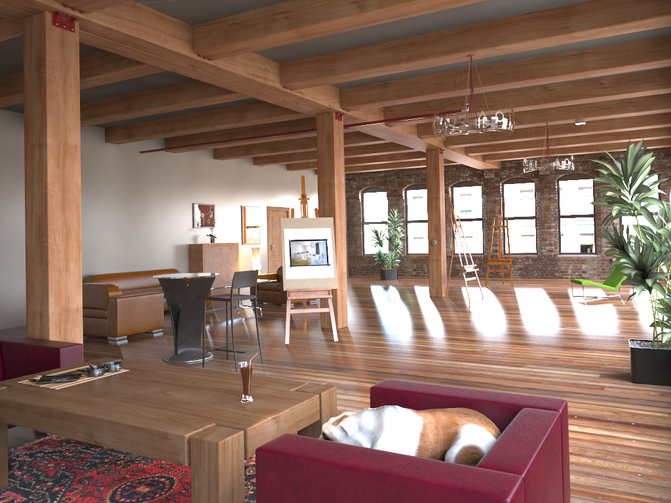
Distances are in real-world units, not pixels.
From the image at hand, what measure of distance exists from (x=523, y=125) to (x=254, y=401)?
329 inches

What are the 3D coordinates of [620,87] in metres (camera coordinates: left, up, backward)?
(-3.81, 1.83, -7.75)

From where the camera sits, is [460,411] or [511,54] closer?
[460,411]

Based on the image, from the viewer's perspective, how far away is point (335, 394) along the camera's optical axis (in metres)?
2.95

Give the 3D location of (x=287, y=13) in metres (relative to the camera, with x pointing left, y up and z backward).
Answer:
(0.42, 1.85, -5.09)

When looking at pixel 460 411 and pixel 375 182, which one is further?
pixel 375 182

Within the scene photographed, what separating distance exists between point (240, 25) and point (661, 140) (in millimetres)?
10792

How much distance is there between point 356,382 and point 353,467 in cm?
345

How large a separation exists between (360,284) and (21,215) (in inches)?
342

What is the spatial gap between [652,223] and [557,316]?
454 centimetres

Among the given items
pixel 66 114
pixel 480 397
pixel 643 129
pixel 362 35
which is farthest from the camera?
pixel 643 129

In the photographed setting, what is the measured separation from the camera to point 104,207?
1059 cm

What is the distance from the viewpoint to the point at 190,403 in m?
2.70

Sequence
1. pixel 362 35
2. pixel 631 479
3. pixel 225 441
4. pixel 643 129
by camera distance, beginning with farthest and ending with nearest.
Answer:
pixel 643 129, pixel 362 35, pixel 631 479, pixel 225 441

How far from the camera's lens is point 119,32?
492 centimetres

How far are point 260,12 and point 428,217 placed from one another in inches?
300

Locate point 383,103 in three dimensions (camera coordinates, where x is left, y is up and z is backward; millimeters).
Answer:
(-654, 1665, -7990)

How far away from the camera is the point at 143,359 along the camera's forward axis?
6.39 m

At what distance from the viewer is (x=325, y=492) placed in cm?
185

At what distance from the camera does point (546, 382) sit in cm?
505

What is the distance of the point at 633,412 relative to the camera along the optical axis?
4171 millimetres

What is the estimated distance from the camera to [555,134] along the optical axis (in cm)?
1093
